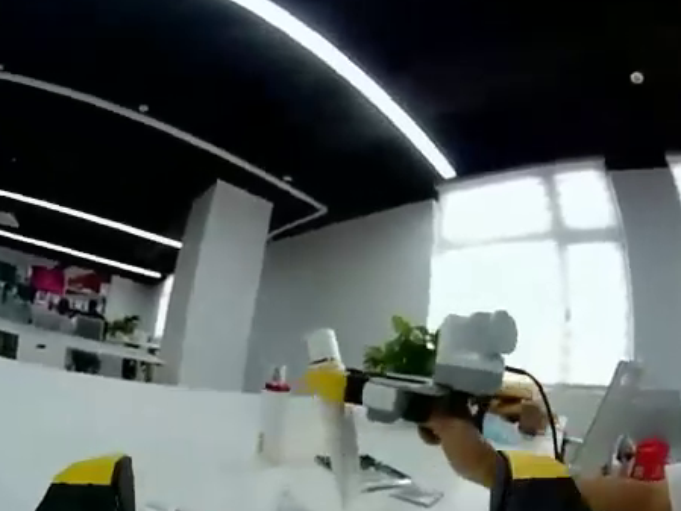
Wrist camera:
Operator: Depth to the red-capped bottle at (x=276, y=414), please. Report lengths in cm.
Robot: 46.7cm
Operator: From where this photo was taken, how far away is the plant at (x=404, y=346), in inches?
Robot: 41.5in
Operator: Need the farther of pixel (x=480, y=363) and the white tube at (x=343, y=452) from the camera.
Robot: the white tube at (x=343, y=452)
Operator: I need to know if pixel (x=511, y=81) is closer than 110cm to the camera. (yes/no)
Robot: no
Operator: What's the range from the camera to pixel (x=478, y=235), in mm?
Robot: 2551mm
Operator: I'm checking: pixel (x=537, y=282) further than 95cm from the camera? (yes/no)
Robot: yes
